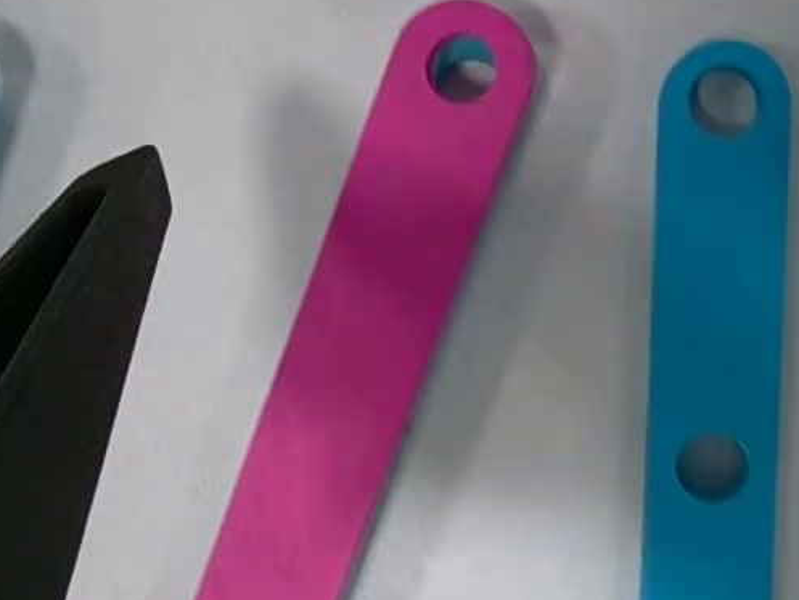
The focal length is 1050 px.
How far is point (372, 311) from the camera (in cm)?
14.4
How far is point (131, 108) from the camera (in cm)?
16.0
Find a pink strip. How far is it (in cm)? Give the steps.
Position in the image: (439, 142)
Edge pixels: (277, 374), (407, 421)
Span in the image = √((407 − 277)² + (421 − 374)²) = 138 px
True span ≈ 1.9 cm
Distance from the camera = focal length × true span ÷ span in the image = 1050 × 1.9 ÷ 138 = 14.5 cm
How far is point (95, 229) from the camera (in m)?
0.108
